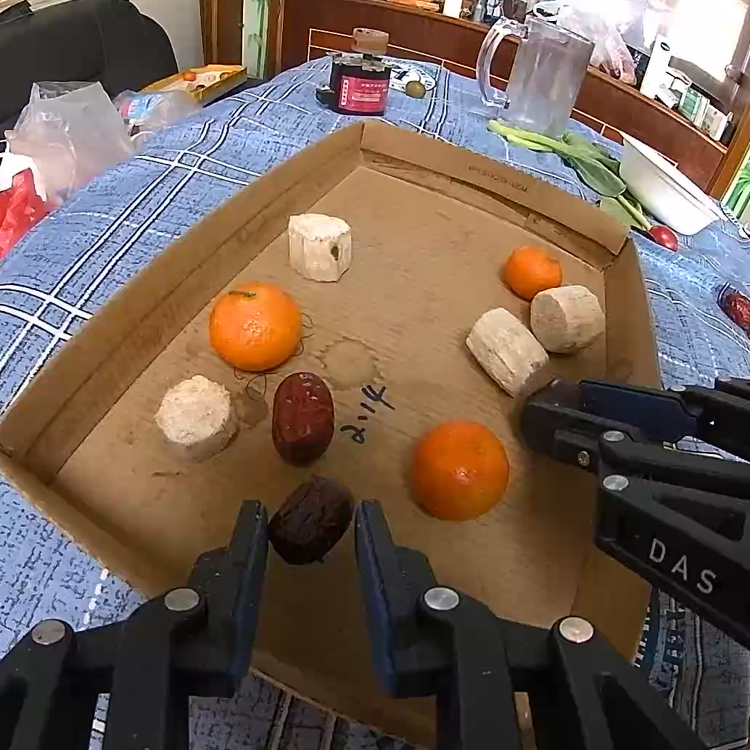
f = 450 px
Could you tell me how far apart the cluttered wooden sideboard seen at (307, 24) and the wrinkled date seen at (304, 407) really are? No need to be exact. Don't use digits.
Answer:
One hundred twenty-four centimetres.
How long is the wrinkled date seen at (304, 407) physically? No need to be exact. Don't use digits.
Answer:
Three centimetres.
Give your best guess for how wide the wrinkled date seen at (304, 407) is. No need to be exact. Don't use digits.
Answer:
Two centimetres.
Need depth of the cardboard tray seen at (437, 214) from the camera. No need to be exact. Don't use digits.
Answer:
Twenty-six centimetres.
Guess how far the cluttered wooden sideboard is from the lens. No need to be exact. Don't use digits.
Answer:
Eighty-nine centimetres.
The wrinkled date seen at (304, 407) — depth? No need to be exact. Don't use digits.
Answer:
Fifteen centimetres.
